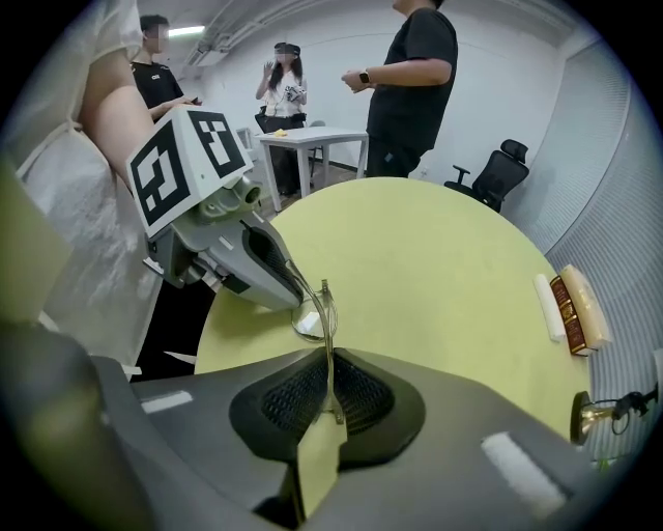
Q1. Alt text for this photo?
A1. Fisheye view of grippers over a round yellow-green table, with people standing in the room beyond.

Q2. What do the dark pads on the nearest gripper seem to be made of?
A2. They seem to be made of textured black rubber or soft plastic.

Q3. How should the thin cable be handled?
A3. Grip it gently and avoid sharp bends.

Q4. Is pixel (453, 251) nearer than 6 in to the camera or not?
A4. no

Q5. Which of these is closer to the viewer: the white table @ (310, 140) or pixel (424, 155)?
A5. the white table @ (310, 140)

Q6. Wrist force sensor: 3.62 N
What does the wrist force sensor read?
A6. The wrist force sensor reads 3.62 N.

